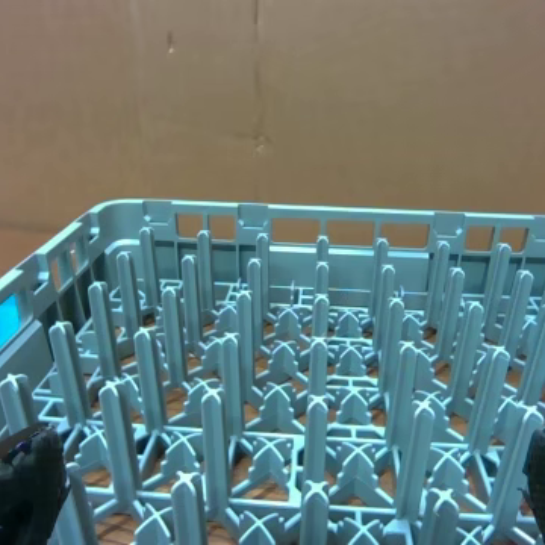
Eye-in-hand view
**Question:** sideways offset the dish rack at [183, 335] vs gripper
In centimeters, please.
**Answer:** 9 cm to the left or so.

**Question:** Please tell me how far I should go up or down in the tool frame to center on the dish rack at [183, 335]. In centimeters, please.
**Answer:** It's 15 cm down.

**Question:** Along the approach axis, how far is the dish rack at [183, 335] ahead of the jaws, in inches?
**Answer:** About 11 in, forward only.

